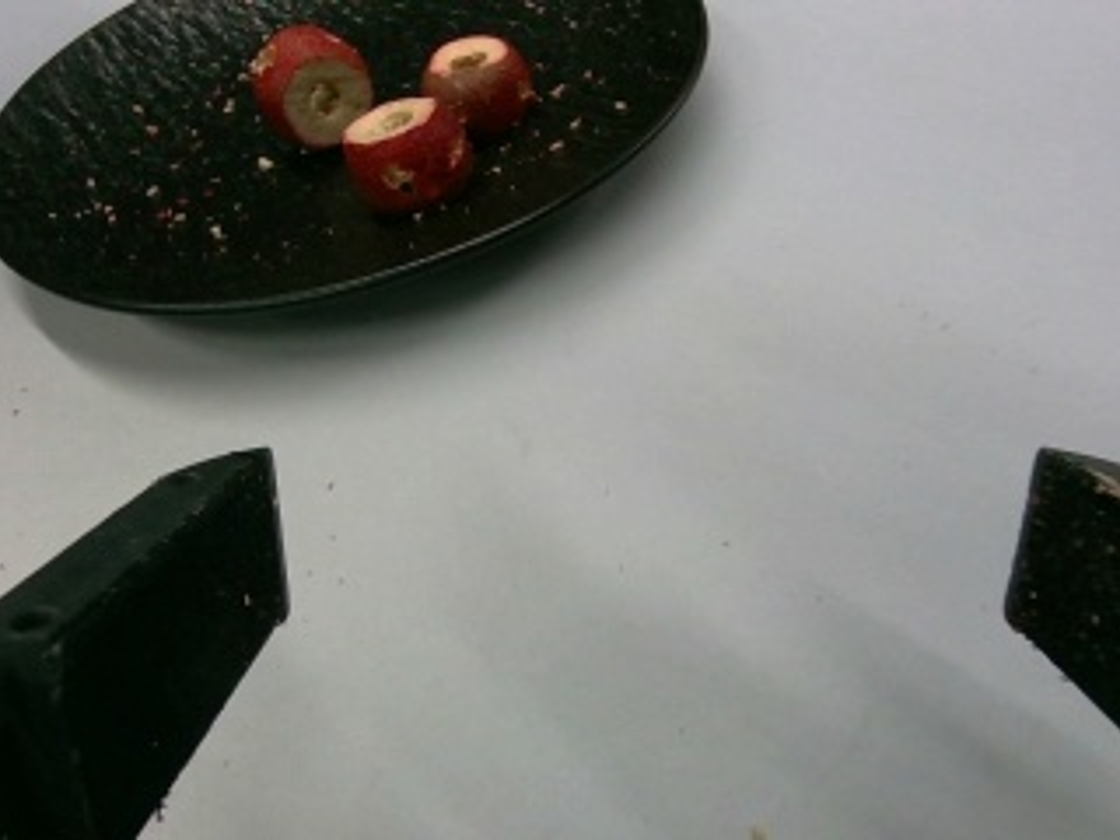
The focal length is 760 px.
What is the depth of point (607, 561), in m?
0.14
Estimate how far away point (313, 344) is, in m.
0.18
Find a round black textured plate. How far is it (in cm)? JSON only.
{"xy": [155, 208], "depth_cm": 20.2}
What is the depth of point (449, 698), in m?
0.12
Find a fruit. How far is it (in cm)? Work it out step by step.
Position in the image: (477, 75)
Opposite edges: (441, 46), (521, 114)
Apparent size = √((521 - 441)² + (114 - 46)²) = 105 px
Actual size ≈ 2.9 cm
Depth = focal length · actual size / apparent size = 760 · 2.9 / 105 = 21.0 cm
